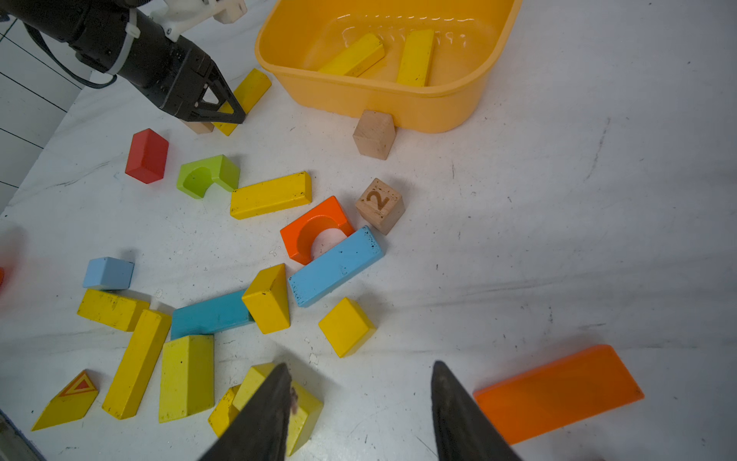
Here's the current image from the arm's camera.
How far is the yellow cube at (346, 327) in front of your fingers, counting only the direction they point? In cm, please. 8.1
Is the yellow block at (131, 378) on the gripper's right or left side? left
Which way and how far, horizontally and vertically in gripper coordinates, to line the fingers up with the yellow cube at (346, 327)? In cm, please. left by 1.0 and down by 6.0
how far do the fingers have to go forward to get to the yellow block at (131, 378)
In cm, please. 9.9
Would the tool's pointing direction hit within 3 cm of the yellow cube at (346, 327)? no
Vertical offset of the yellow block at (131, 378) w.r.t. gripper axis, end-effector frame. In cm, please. down by 14.5
